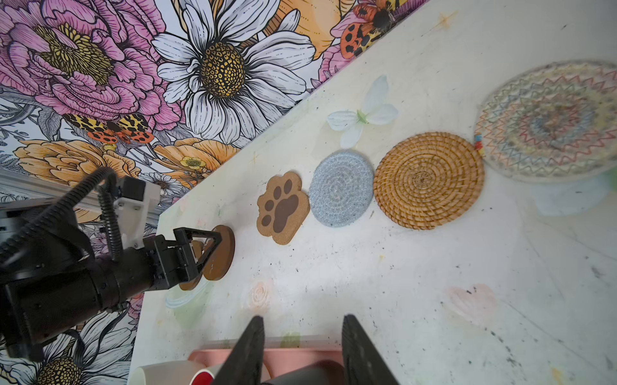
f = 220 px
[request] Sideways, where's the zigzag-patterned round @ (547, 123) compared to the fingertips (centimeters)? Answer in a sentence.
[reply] Laterally, the zigzag-patterned round @ (547, 123) lies away from the gripper tips by 21.7 cm right.
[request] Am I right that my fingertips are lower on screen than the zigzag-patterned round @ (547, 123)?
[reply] Yes.
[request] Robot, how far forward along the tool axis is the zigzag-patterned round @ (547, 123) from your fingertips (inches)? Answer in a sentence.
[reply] Measured along the approach axis, the fingertips are short of the zigzag-patterned round @ (547, 123) by 5.3 in.
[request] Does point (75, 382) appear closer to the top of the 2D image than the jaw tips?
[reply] No.
